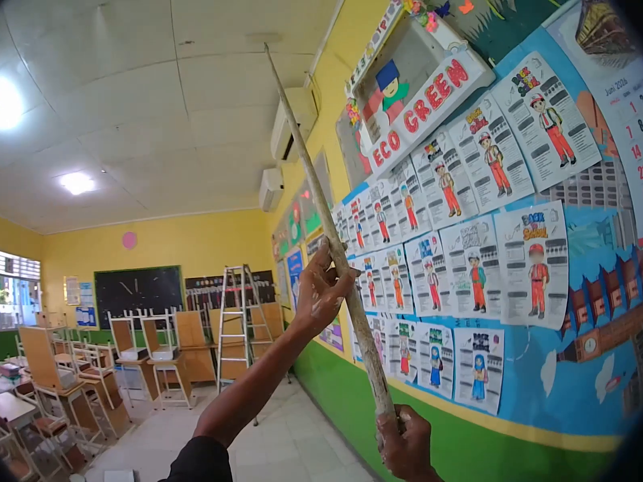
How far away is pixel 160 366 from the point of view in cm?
301.3

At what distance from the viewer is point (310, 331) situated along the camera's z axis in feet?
1.127

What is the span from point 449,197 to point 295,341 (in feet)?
2.120

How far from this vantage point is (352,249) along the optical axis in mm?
1393

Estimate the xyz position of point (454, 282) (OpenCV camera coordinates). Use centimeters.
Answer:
(43.7, 13.8, 71.7)

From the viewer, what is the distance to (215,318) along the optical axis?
14.822ft

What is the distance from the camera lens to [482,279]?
0.615m

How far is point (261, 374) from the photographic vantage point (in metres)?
0.311

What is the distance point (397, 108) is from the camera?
886 mm

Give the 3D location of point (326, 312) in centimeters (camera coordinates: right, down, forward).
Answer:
(0.7, 10.3, 34.4)

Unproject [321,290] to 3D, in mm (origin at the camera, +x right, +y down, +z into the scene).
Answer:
(1, 72, 361)

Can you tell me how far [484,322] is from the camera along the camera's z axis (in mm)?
604

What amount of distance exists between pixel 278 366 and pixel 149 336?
4.094m

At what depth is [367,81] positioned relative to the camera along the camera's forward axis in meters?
1.060

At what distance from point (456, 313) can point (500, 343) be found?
0.666 ft

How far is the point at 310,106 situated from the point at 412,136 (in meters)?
1.267
